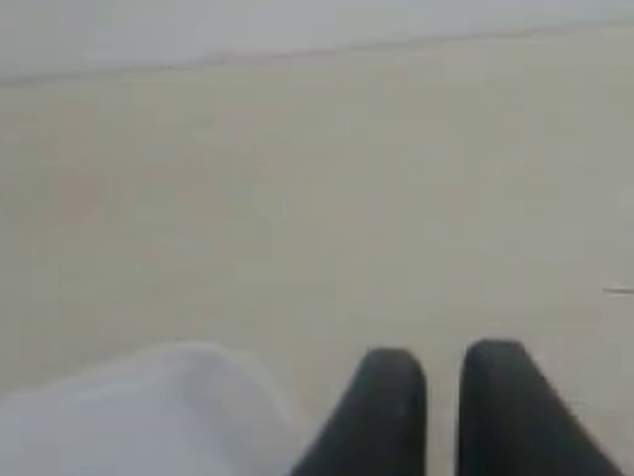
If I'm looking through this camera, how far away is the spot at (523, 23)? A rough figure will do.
About 797 millimeters.

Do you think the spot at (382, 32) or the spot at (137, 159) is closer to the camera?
The spot at (137, 159).

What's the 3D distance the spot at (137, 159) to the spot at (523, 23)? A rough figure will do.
About 310 millimeters.

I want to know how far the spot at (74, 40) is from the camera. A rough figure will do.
About 643 millimeters.

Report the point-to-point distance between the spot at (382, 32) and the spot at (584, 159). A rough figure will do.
About 150 millimeters.

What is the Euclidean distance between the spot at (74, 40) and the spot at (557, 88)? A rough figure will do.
About 306 millimeters.

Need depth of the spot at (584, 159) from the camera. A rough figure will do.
About 700 millimeters.

